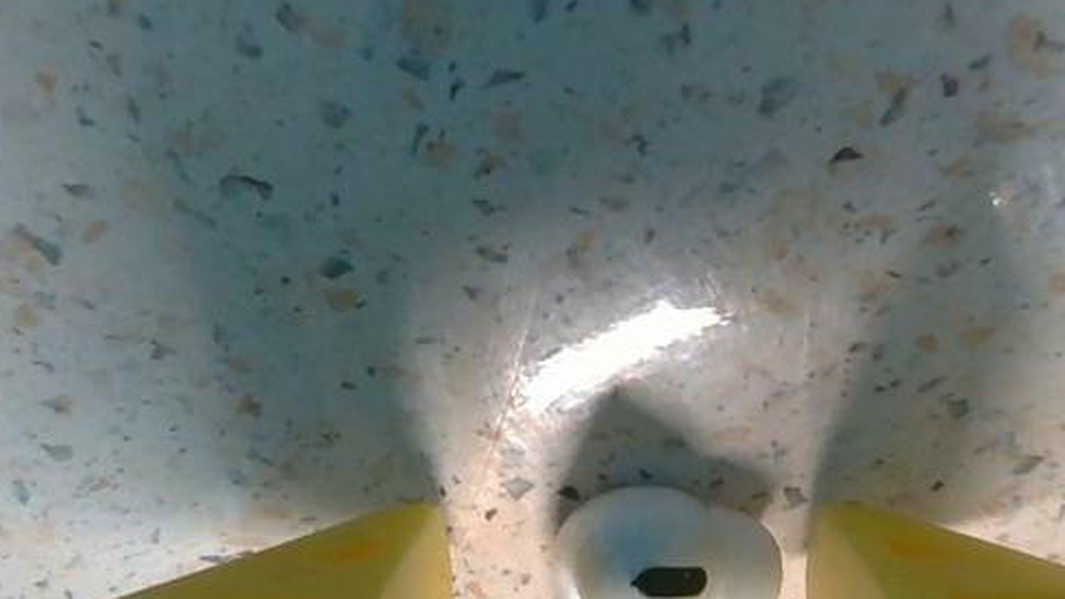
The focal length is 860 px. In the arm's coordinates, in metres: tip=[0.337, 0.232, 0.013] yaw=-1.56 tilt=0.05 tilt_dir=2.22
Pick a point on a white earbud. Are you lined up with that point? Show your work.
White earbud: pixel (652, 565)
Going straight down, the gripper lands at: (627, 547)
Gap right in the image: about 0.003 m
Gap up in the image: about 0.009 m (measured in the arm's xy plane; from this camera angle, the point appears below the landing spot)
Image right, in the arm's axes = (cos(yaw), sin(yaw)) = (cos(-1.56), sin(-1.56)) = (0.011, -1.000)
Image up, in the arm's axes = (-sin(yaw), cos(yaw)) = (1.000, 0.011)
Move = gap right * image right + gap up * image up = 0.003 * (0.011, -1.000) + 0.009 * (1.000, 0.011) = (0.009, -0.003) m
Target = tip + move = (0.337, 0.232) + (0.009, -0.003) = (0.346, 0.229) m
Length of the move = sqrt(0.009^2 + (-0.003)^2) = 0.009 m
Lined up (within 0.02 m)? 0.009 < 0.02, so yes
